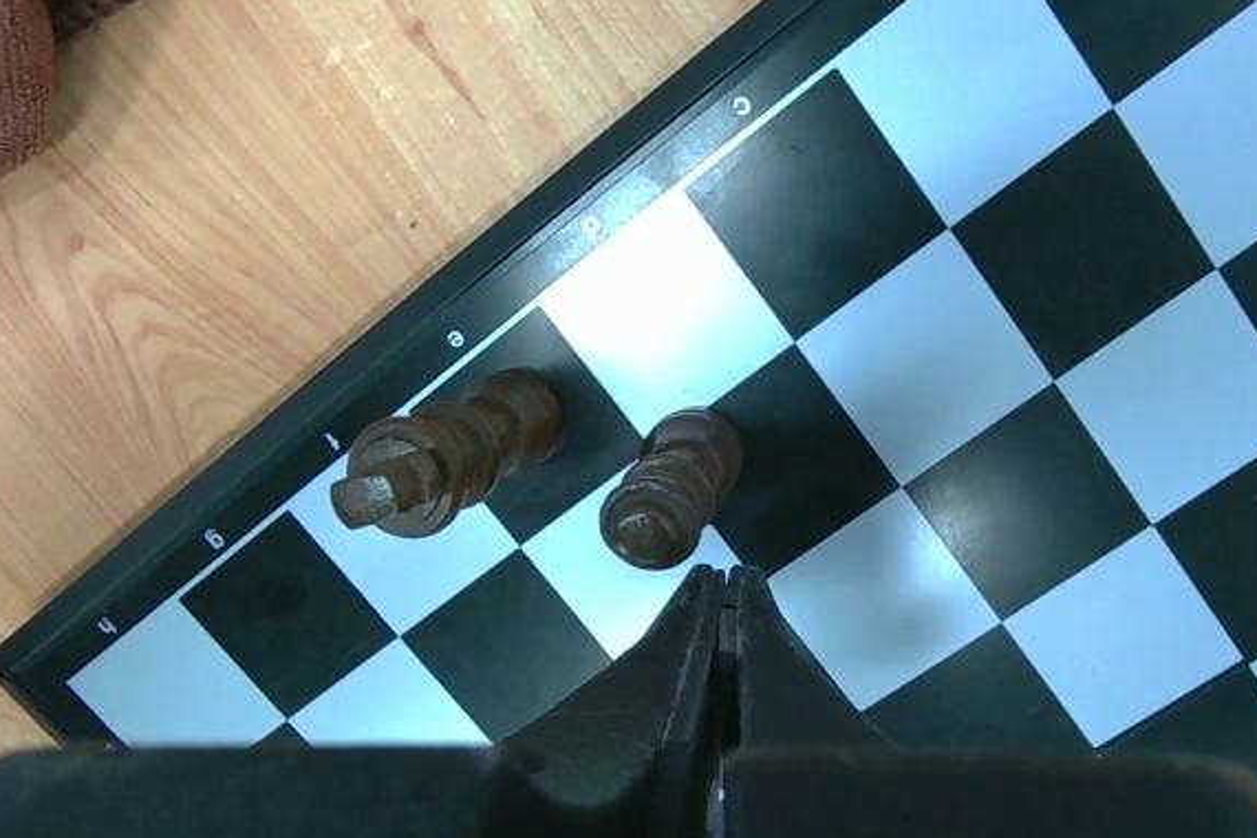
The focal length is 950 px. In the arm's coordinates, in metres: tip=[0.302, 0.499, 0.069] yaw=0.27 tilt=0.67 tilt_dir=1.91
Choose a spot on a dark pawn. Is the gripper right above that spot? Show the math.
Dark pawn: at (660, 506)
Where the gripper would land: (740, 552)
Offset right in the picture ≈ -0.007 m
Offset up in the picture ≈ 0.017 m
Picture right, in the arm's axes = (cos(yaw), sin(yaw)) = (cos(0.27), sin(0.27)) = (0.964, 0.267)
Picture up, in the arm's axes = (-sin(yaw), cos(yaw)) = (-0.267, 0.964)
Move = offset right × picture right + offset up × picture up = -0.007 × (0.964, 0.267) + 0.017 × (-0.267, 0.964) = (-0.011, 0.015) m
New position = tip + move = (0.302, 0.499) + (-0.011, 0.015) = (0.291, 0.514) m
Distance to move = √((-0.011)² + 0.015²) = 0.019 m
Lined up (within 0.02 m)? 0.019 < 0.02, so yes
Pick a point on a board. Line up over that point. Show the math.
Board: at (1064, 226)
Where the gripper would land: (740, 552)
Offset right in the picture ≈ 0.054 m
Offset up in the picture ≈ 0.057 m
Picture right, in the arm's axes = (cos(yaw), sin(yaw)) = (cos(0.27), sin(0.27)) = (0.964, 0.267)
Picture up, in the arm's axes = (-sin(yaw), cos(yaw)) = (-0.267, 0.964)
Move = offset right × picture right + offset up × picture up = 0.054 × (0.964, 0.267) + 0.057 × (-0.267, 0.964) = (0.037, 0.069) m
New position = tip + move = (0.302, 0.499) + (0.037, 0.069) = (0.339, 0.568) m
Distance to move = √(0.037² + 0.069²) = 0.078 m
Lined up already (within 0.02 m)? 0.078 ≥ 0.02, so no
